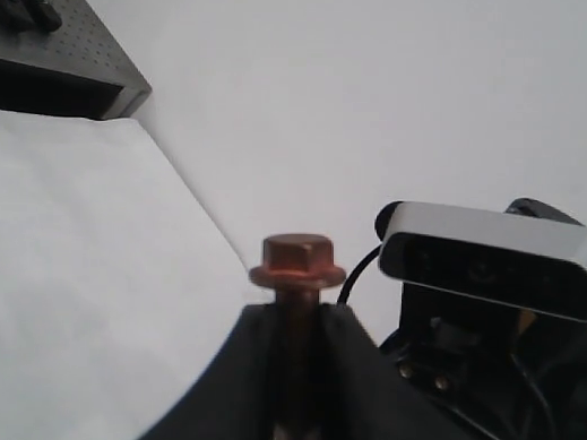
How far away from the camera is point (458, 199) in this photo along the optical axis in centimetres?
71.8

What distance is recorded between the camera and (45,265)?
55.7 centimetres

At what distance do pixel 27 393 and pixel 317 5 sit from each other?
23.13 inches

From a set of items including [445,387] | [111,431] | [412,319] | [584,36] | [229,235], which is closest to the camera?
[445,387]

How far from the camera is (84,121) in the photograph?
2.541 ft

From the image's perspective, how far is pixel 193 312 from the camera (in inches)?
26.95

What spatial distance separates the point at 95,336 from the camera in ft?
1.788

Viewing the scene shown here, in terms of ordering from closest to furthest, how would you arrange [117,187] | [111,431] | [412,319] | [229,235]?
[412,319], [111,431], [117,187], [229,235]

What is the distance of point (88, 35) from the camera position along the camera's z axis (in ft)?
2.775

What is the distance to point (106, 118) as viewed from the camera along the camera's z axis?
0.871 meters

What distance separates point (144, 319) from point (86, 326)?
7.7 cm

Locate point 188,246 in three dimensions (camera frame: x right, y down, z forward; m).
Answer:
(-0.145, 0.036, 0.772)

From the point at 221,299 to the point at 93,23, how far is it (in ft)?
1.641

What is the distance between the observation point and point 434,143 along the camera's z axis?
720mm

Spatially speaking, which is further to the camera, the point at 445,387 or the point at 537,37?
the point at 537,37

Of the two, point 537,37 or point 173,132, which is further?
point 173,132

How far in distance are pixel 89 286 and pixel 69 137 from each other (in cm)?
24.2

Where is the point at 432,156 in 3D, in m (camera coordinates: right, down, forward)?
(0.180, -0.082, 0.724)

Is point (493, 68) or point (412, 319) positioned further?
point (493, 68)

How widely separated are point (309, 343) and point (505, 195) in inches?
25.33

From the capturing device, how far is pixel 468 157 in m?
0.706

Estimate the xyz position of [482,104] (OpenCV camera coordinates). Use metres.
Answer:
(0.233, -0.143, 0.690)

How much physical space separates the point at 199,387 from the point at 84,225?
0.596 meters
